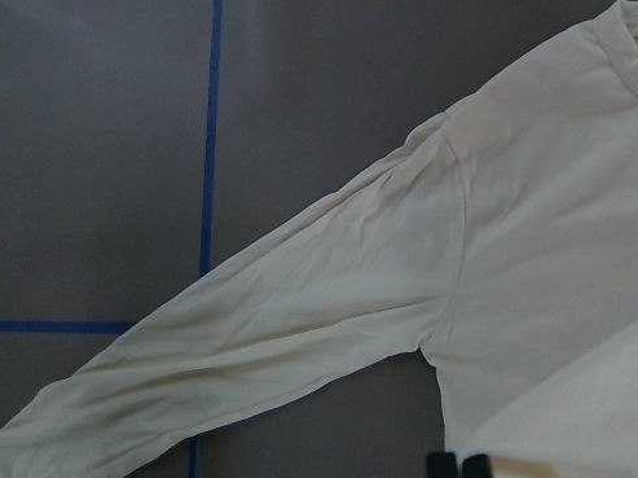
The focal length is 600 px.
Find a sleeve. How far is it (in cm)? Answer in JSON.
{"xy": [346, 289], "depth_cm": 42.8}
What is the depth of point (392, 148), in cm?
43.9
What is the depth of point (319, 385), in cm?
42.2
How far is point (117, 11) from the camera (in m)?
0.584
